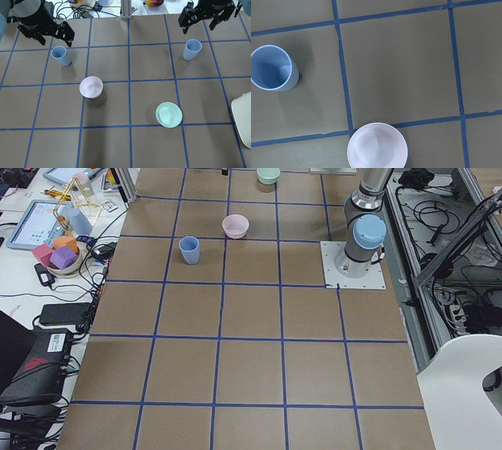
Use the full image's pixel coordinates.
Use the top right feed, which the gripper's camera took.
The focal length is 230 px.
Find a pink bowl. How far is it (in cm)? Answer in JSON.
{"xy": [377, 153], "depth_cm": 50.4}
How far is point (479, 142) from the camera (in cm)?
50.0
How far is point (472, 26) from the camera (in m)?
0.49
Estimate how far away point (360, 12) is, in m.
0.50
